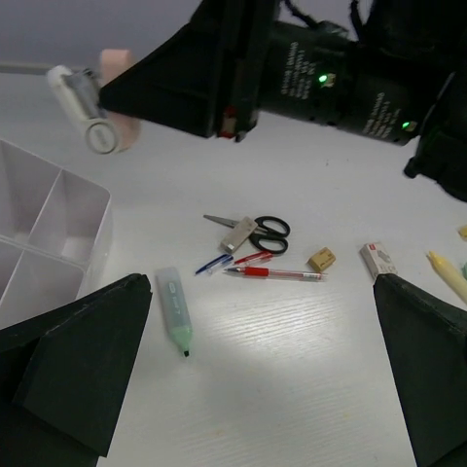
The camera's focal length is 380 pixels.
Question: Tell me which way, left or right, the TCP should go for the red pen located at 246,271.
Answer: left

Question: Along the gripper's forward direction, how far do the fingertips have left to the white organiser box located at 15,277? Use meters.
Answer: 0.083m

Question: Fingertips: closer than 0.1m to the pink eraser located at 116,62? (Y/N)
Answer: N

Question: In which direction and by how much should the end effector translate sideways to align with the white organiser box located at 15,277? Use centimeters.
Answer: 20.0cm to the left

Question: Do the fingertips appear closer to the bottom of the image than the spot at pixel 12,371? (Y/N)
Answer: N

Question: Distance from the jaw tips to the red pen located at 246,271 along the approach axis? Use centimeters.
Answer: 17.8cm

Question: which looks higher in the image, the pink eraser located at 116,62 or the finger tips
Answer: the pink eraser located at 116,62

